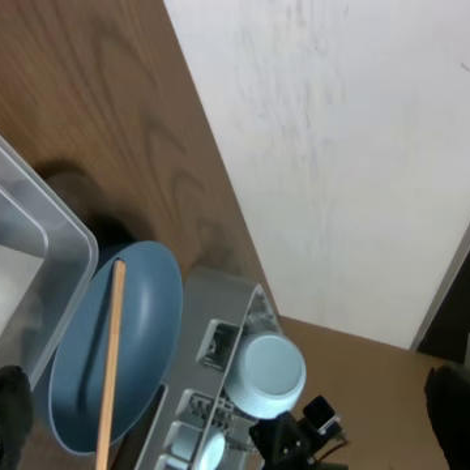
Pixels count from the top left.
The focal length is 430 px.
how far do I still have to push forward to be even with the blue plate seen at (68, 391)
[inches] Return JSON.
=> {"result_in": 9.0}
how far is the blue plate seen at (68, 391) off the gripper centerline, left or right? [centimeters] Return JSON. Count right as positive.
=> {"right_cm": -15.1}
